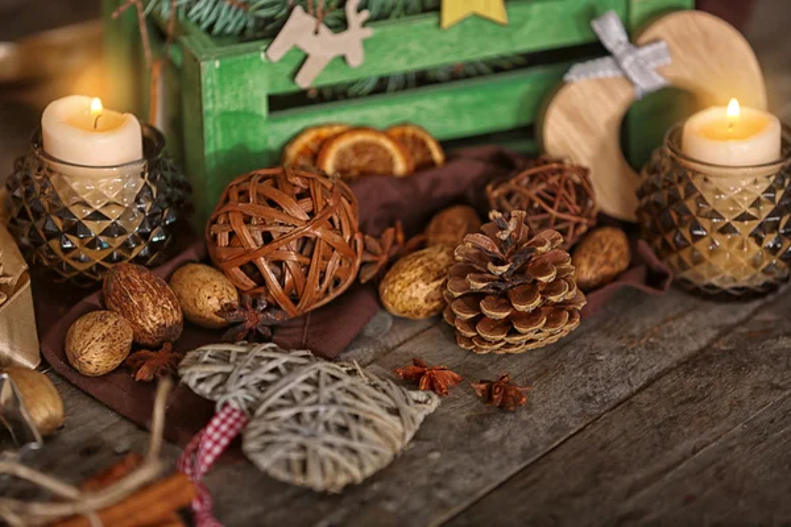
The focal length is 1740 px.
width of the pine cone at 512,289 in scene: 65 millimeters
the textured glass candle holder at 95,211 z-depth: 827 millimeters
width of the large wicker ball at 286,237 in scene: 72 millimeters
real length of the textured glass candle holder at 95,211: 85 millimeters
